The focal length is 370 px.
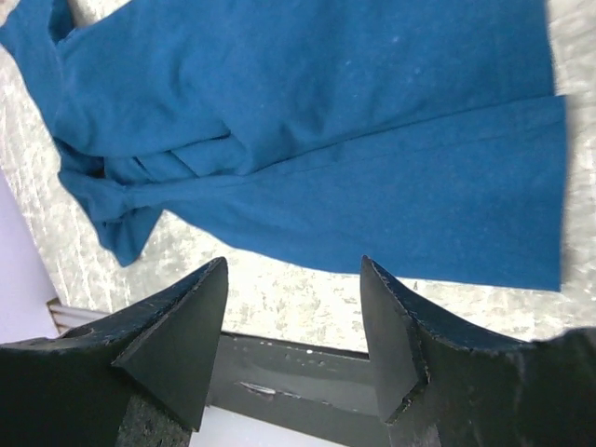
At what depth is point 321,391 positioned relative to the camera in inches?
15.11

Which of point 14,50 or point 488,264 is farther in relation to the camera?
point 14,50

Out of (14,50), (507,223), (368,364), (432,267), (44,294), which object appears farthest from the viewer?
(44,294)

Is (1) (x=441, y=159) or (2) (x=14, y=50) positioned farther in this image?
(2) (x=14, y=50)

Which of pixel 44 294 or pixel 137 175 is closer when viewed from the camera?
pixel 137 175

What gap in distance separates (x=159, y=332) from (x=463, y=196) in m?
0.220

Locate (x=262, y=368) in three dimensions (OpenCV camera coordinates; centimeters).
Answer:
(-5.0, 16.9, 42.1)

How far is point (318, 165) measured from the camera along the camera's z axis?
0.295m

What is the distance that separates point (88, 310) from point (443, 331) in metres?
0.693

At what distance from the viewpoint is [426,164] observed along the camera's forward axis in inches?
9.90

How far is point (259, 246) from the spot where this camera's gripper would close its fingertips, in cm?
21.1

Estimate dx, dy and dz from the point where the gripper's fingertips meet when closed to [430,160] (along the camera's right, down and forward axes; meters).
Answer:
(0.091, -0.060, 0.100)

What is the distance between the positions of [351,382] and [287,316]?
0.295 ft

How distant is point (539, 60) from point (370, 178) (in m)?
0.125

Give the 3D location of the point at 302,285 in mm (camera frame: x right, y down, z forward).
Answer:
(-3, 61, 353)

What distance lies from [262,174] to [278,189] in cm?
2.0

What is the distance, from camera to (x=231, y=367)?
0.451 meters

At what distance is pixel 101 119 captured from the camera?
1.199ft

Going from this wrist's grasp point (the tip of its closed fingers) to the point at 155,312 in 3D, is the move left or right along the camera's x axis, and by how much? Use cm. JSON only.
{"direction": "left", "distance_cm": 3.2}

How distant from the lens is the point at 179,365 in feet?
0.306

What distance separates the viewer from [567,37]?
195 mm

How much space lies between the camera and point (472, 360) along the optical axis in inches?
1.85

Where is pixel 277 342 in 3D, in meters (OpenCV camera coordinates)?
(-0.030, 0.131, 0.398)

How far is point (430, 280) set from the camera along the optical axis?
282mm

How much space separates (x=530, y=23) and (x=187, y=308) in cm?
22.8

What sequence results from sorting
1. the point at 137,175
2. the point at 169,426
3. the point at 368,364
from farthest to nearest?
the point at 137,175, the point at 368,364, the point at 169,426

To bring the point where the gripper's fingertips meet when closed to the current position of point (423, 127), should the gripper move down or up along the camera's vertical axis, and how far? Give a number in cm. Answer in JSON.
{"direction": "up", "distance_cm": 8.2}
